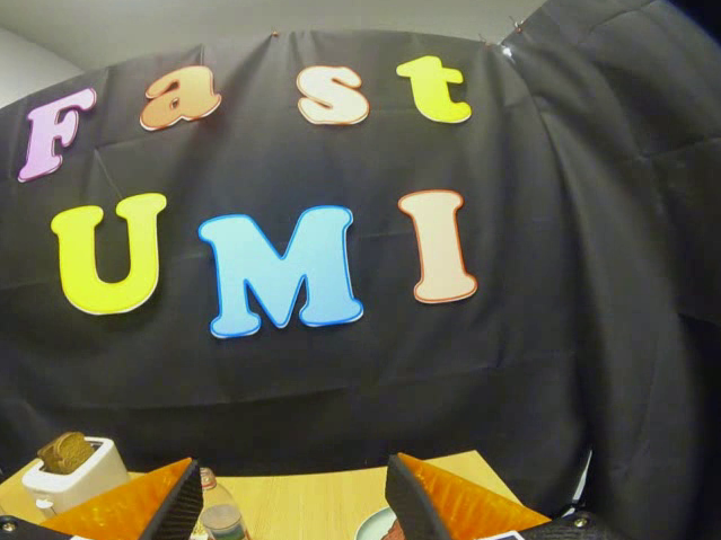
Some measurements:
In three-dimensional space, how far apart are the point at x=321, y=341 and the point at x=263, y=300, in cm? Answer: 17 centimetres.
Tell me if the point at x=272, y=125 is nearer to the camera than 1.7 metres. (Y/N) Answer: Y.
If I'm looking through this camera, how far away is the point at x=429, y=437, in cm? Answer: 81 centimetres.
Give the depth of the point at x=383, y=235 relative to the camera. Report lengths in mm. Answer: 871 millimetres.
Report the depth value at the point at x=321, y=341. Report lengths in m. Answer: 0.81 metres.
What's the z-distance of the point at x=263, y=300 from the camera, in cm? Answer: 80 centimetres.
